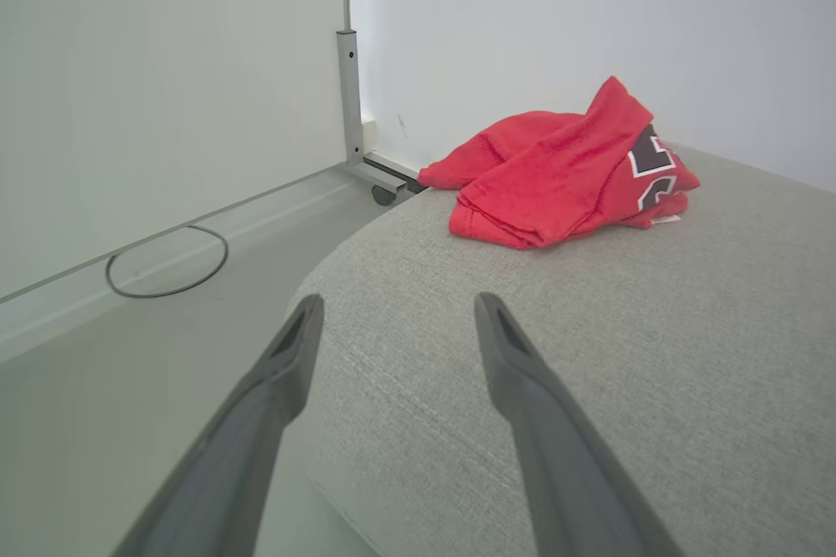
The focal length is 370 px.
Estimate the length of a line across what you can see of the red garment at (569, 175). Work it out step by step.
True size: about 15.8 cm
Endpoints: (449, 222), (658, 141)
Apparent size = sqrt((658 - 449)^2 + (222 - 141)^2) = 224 px
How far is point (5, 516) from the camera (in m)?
0.410
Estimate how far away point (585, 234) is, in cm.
27.8
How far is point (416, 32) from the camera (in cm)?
76.6
